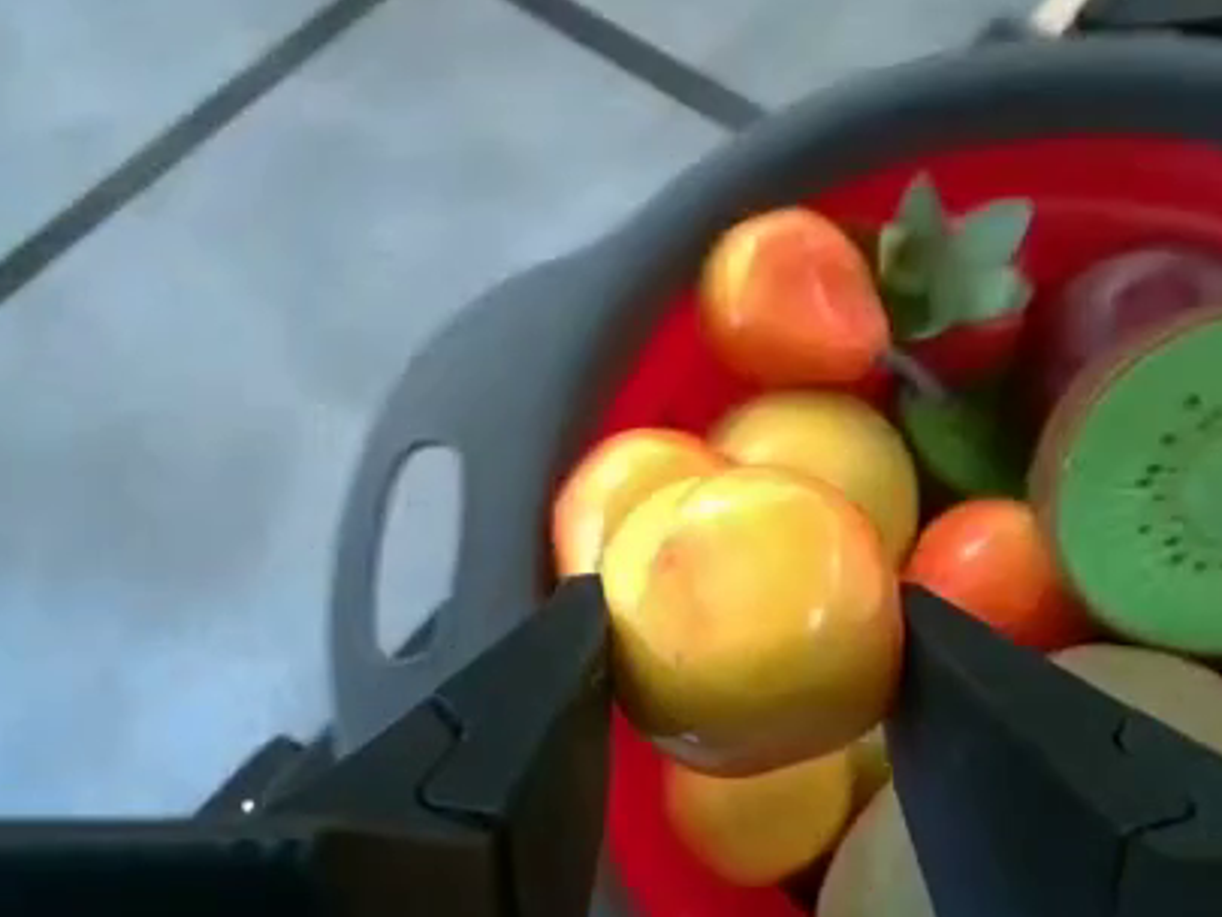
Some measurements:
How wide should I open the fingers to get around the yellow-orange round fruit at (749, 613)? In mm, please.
27 mm
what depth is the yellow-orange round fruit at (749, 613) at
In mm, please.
90 mm
